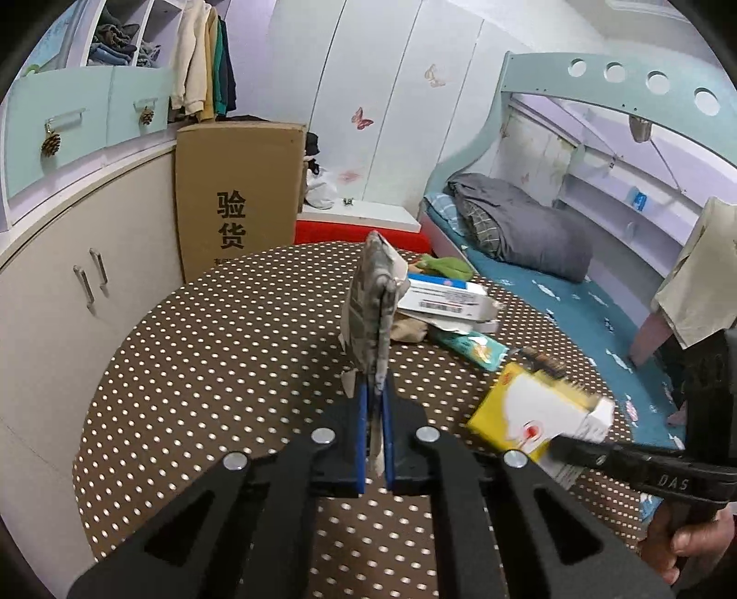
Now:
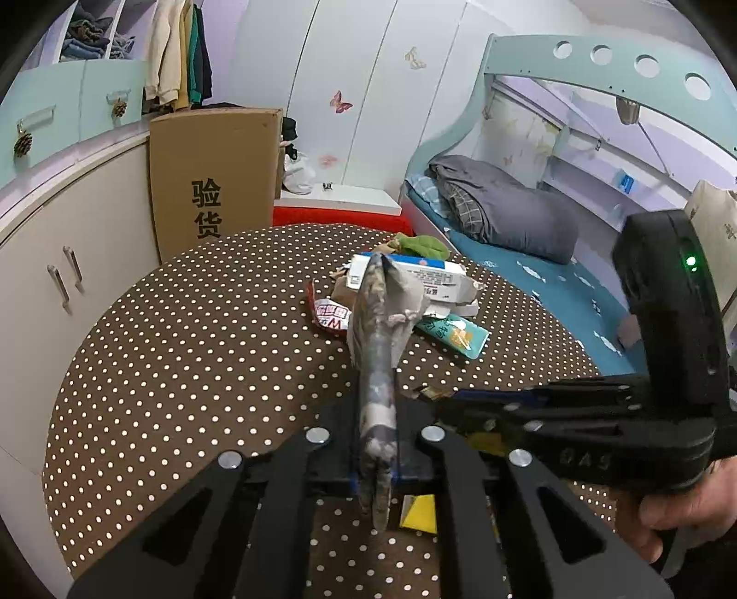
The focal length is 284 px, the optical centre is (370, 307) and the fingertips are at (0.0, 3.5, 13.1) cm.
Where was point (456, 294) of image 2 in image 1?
[478, 313]
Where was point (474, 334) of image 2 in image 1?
[493, 349]
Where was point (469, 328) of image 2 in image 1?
[489, 343]
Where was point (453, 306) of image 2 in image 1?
[475, 324]
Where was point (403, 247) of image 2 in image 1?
[430, 268]
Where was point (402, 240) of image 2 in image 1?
[429, 261]
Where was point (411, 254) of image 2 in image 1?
[436, 274]
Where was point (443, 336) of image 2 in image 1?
[465, 350]
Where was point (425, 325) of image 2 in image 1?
[450, 340]
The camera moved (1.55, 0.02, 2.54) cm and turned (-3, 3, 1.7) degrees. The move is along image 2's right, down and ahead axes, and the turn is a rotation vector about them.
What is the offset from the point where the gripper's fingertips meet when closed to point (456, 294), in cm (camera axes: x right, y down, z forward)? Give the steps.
In image 1: (478, 313)
Lens distortion: small
Corrected for the turn = (478, 313) rotated by (3, -3, -1.7) degrees = (461, 295)
Disparity in x = 461 - 456 = 5 px, too small to triangulate
Depth ≈ 23.8 cm
Right of the camera ≈ 7.4 cm
Down from the camera ≈ -1.1 cm
From the fingertips = (right, down, depth) - fingertips = (7.4, -1.1, 23.8) - (0.0, 3.5, 13.1) = (7.4, -4.6, 10.7) cm
Would the fingertips close on that exact spot? no
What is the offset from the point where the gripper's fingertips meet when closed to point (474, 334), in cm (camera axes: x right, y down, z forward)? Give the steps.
In image 1: (493, 349)
Lens distortion: small
Corrected for the turn = (493, 349) rotated by (3, -3, -1.7) degrees = (476, 330)
Disparity in y = 330 - 334 = -4 px, too small to triangulate
Depth ≈ 23.9 cm
Right of the camera ≈ 9.2 cm
Down from the camera ≈ 2.4 cm
From the fingertips = (right, down, depth) - fingertips = (9.2, 2.4, 23.9) - (0.0, 3.5, 13.1) = (9.2, -1.1, 10.8) cm
Would the fingertips close on that exact spot? no
